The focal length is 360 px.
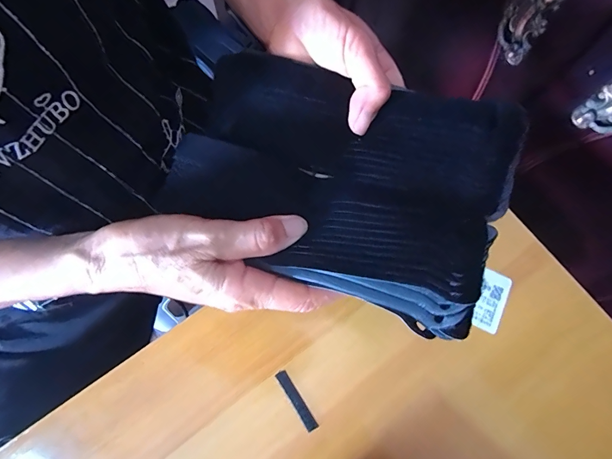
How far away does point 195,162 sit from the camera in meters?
0.235

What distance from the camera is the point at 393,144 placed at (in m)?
0.233

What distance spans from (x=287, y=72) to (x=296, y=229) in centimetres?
11.1

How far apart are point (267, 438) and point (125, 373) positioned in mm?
119

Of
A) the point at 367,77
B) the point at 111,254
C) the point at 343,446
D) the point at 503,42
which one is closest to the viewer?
the point at 111,254

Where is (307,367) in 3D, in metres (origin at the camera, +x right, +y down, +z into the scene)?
(0.001, 0.108, 0.286)

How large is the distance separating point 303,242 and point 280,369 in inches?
4.63

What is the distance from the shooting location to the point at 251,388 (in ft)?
0.915

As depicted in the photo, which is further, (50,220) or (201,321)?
(201,321)

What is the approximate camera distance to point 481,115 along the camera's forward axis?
0.228 meters

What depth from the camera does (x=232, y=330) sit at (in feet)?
0.948

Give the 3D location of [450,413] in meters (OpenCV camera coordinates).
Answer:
(0.110, 0.139, 0.277)

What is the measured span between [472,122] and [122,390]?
0.313m

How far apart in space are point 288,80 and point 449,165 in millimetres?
120

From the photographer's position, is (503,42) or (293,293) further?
(503,42)

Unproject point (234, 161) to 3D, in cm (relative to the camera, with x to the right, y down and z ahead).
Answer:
(-4.6, -4.4, 23.5)

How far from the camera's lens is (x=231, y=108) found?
25.4cm

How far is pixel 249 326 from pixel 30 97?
202mm

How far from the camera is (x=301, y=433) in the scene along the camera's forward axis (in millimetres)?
270

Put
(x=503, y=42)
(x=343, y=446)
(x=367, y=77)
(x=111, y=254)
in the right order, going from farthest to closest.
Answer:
(x=503, y=42), (x=343, y=446), (x=367, y=77), (x=111, y=254)

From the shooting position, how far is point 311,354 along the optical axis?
0.288 meters

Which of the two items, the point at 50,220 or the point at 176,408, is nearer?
the point at 50,220

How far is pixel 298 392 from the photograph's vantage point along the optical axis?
0.914ft
